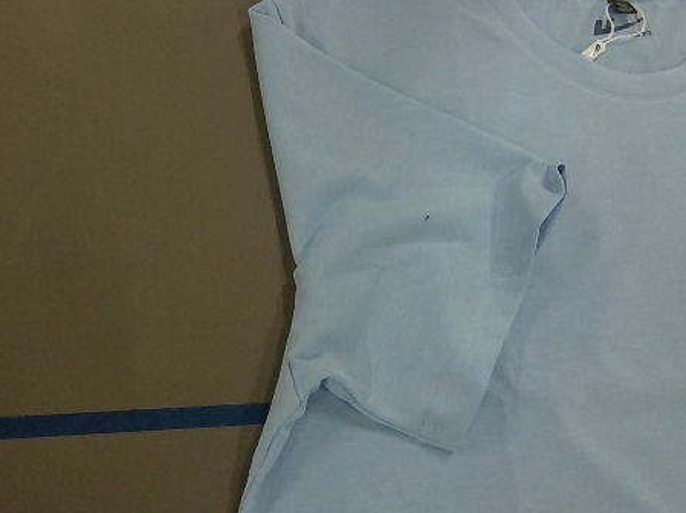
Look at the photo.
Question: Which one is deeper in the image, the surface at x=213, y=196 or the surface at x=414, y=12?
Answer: The surface at x=414, y=12 sits farther back.

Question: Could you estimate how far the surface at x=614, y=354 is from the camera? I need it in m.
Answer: 0.393 m, roughly.

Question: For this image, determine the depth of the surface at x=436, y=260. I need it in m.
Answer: Close to 0.381 m.

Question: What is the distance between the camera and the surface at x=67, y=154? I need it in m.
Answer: Roughly 0.372 m.

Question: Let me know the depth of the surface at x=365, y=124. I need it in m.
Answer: Estimated at 0.409 m.

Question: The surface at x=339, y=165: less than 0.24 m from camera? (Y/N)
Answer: N

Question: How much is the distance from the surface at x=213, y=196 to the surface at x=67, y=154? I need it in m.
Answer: Straight line: 0.080 m.

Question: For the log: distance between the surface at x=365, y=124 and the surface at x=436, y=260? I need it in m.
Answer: It comes to 0.091 m.

